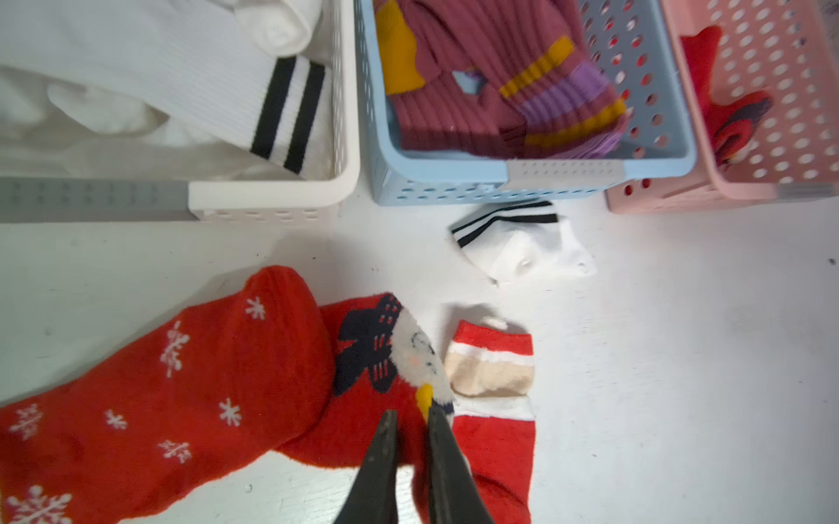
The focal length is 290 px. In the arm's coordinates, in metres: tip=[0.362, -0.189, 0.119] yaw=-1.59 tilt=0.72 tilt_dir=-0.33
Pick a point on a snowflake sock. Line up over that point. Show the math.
Snowflake sock: pixel (216, 388)
Where the gripper would land: (414, 424)
Offset right in the picture ~ -0.085 m
Offset up in the picture ~ 0.000 m
Picture right, in the arm's axes = (cos(yaw), sin(yaw)) = (cos(-1.59), sin(-1.59)) = (-0.019, -1.000)
Picture up, in the arm's axes = (-sin(yaw), cos(yaw)) = (1.000, -0.019)
Move = offset right * picture right + offset up * picture up = -0.085 * (-0.019, -1.000) + 0.000 * (1.000, -0.019) = (0.002, 0.085) m
New position = tip + move = (0.362, -0.189) + (0.002, 0.085) = (0.364, -0.104) m
Length of the move = sqrt(0.002**2 + 0.085**2) = 0.085 m
Lined up to begin with (within 0.02 m)? 0.085 >= 0.02, so no
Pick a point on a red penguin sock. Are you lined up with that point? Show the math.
Red penguin sock: pixel (732, 121)
Where the gripper would land: (414, 424)
Offset right in the picture ~ 0.327 m
Offset up in the picture ~ 0.203 m
Picture right, in the arm's axes = (cos(yaw), sin(yaw)) = (cos(-1.59), sin(-1.59)) = (-0.019, -1.000)
Picture up, in the arm's axes = (-sin(yaw), cos(yaw)) = (1.000, -0.019)
Move = offset right * picture right + offset up * picture up = 0.327 * (-0.019, -1.000) + 0.203 * (1.000, -0.019) = (0.197, -0.331) m
New position = tip + move = (0.362, -0.189) + (0.197, -0.331) = (0.559, -0.520) m
Length of the move = sqrt(0.197**2 + (-0.331)**2) = 0.385 m
Lined up (within 0.02 m)? 0.385 >= 0.02, so no
